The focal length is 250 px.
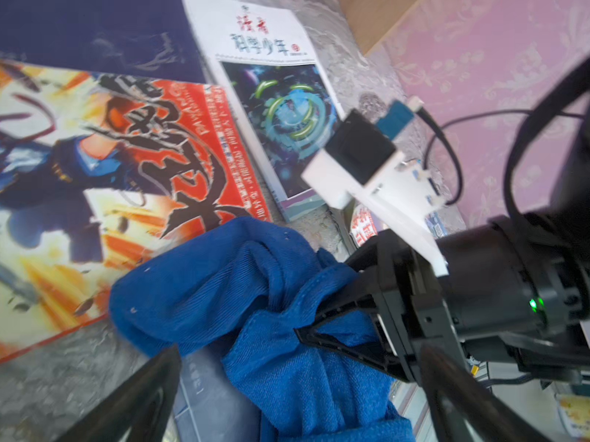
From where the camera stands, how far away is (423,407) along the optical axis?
29.9cm

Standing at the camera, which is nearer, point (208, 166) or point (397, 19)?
point (208, 166)

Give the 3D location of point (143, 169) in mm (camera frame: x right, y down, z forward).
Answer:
(-106, -34, 177)

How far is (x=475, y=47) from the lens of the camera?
528mm

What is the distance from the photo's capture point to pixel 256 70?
0.961 ft

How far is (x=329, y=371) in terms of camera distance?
0.577ft

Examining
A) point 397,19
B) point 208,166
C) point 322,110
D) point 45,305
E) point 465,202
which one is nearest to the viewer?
point 45,305

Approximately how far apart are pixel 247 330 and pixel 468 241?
145 millimetres

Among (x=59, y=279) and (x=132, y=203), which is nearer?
(x=59, y=279)

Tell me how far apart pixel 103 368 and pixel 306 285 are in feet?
0.415

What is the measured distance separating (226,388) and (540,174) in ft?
2.245

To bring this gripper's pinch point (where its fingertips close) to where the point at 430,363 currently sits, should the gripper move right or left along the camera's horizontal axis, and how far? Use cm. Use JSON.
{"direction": "right", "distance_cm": 4.6}

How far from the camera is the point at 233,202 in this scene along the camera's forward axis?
0.212 m

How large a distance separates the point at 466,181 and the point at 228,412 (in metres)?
0.671

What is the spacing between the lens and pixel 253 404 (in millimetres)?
185

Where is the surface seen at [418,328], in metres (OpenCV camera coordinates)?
(0.065, 0.053, 0.130)

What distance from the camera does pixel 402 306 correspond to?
0.130 metres

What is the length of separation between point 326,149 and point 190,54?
0.616 feet

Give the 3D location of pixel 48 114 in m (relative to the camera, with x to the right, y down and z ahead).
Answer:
(-0.147, -0.060, 0.150)

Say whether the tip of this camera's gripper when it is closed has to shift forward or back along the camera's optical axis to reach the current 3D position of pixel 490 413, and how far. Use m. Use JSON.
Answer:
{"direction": "back", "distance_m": 0.034}

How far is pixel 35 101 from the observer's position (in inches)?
5.82

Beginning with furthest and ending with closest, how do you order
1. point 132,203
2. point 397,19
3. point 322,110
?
1. point 397,19
2. point 322,110
3. point 132,203

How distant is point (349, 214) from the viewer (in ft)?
0.959

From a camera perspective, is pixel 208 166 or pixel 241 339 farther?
pixel 208 166

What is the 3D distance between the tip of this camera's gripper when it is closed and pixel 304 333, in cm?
7.9

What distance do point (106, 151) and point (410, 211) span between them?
194 millimetres

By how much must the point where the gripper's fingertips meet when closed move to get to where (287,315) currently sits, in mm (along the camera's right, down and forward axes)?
(-7, 8, 64)
